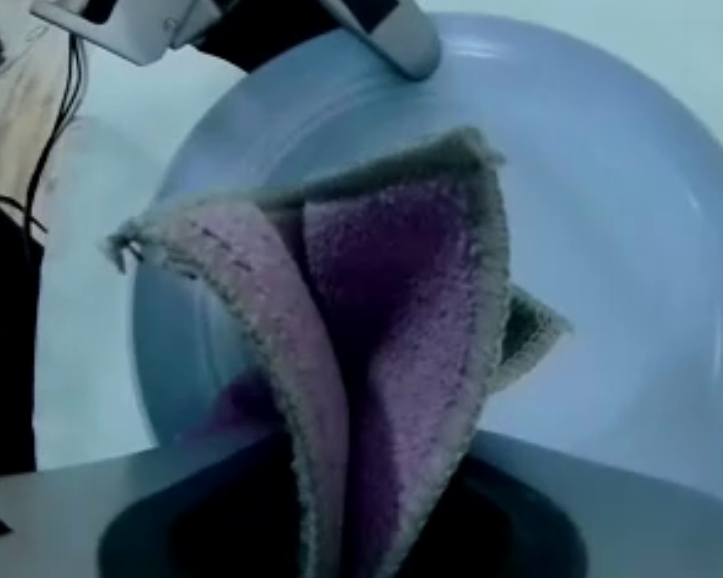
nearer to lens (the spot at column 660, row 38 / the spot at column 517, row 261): The spot at column 517, row 261.
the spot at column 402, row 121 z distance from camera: 16.3 cm.
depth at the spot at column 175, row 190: 14.8 cm.
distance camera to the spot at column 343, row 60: 15.6 cm.
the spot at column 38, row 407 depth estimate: 14.4 cm.
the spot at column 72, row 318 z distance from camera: 15.6 cm.
